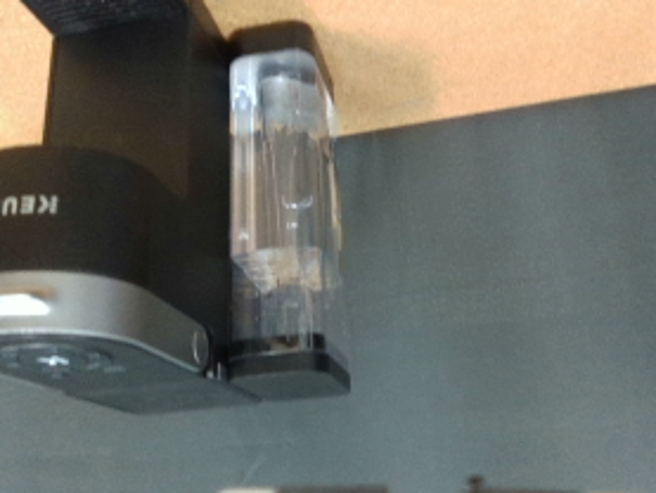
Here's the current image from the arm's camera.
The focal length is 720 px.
The distance from the camera to the machine at column 98, row 190 is 42.6 centimeters.
The estimated distance from pixel column 453, row 58 to the machine at column 98, row 190 is 39.6 centimeters.
Between pixel column 145, row 375 and pixel column 76, row 58, the distance is 26.3 centimeters.
Along the camera's viewing axis, pixel column 76, row 58 is 58.3 centimeters out.
The offset in depth of pixel column 588, row 461 relative to pixel column 145, row 375 is 15.3 centimeters.
The camera's distance to pixel column 41, row 53 comes out to 66.4 centimeters.
Pixel column 650, row 34 is at a depth of 67.0 centimeters.
